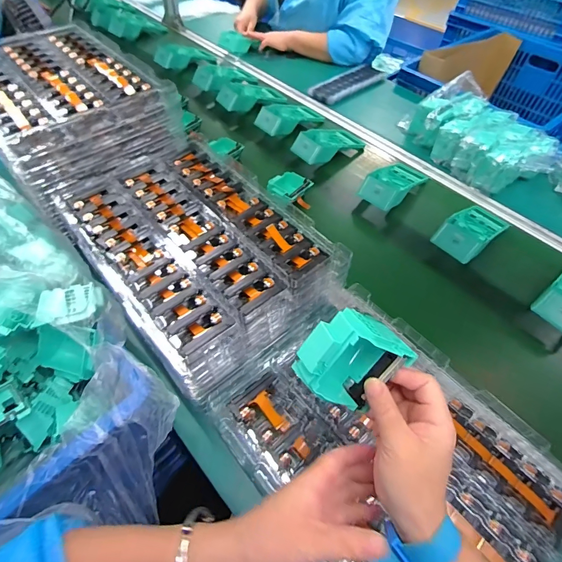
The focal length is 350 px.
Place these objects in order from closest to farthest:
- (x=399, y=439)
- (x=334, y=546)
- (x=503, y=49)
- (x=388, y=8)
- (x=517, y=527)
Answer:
(x=334, y=546) < (x=399, y=439) < (x=517, y=527) < (x=388, y=8) < (x=503, y=49)

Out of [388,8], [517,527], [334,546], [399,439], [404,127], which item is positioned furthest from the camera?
[388,8]

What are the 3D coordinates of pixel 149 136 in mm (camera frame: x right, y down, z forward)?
(-228, -249, 609)

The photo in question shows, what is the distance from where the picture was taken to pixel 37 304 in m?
0.41

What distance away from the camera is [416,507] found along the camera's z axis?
0.878ft

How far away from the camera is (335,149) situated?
2.720ft

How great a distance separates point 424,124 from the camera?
89.5 cm

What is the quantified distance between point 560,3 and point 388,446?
188.9 centimetres

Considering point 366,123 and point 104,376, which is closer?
point 104,376

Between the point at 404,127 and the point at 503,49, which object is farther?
the point at 503,49

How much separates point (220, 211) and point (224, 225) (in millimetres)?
32

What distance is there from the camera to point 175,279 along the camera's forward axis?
0.46 meters

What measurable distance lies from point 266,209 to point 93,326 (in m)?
0.28

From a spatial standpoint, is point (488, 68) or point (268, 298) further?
point (488, 68)

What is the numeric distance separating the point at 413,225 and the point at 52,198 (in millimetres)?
656

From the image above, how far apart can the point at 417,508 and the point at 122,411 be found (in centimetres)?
32.3

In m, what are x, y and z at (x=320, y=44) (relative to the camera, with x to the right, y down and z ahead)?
(0.134, -0.797, 1.186)

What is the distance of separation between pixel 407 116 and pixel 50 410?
1054 millimetres

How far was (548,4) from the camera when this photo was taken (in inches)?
54.09

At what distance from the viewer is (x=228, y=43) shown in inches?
45.78

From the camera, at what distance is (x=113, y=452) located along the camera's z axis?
40.7 cm

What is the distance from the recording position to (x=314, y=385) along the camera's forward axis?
0.28 meters

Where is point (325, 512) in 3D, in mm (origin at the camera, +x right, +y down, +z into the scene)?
(39, 203, 308)
